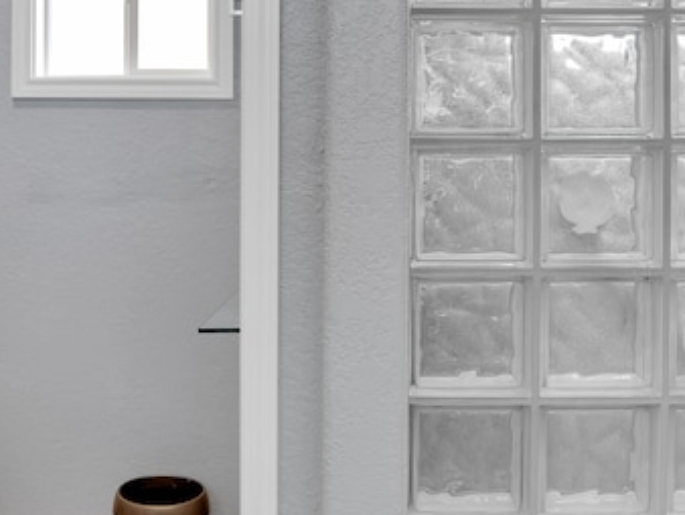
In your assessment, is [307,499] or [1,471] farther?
[1,471]

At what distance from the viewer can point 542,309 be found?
1187 millimetres

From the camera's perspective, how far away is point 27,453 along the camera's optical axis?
2.63 metres

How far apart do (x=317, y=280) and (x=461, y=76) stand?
1.16 feet

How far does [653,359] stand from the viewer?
1.20 m

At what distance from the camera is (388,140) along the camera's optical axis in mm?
1130

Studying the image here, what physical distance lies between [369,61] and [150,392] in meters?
1.73

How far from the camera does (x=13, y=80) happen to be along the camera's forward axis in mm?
2491

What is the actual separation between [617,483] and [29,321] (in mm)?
1908

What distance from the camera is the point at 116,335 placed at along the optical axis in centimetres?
258

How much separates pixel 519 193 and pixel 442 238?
0.41 ft

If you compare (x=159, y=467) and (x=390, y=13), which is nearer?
(x=390, y=13)

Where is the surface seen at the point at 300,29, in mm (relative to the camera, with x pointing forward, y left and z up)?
(1170, 59, 323)

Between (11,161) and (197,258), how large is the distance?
2.08 feet

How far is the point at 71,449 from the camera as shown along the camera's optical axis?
2.62 m

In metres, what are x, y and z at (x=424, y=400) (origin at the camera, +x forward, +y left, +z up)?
(1.20, -0.11, -0.20)

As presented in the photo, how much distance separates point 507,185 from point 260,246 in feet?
1.18

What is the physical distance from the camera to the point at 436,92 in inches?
46.2

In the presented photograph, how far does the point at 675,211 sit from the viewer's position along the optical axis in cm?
117

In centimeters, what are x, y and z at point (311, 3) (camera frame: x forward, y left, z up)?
(117, 4, 36)

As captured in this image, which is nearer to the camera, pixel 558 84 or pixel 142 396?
pixel 558 84
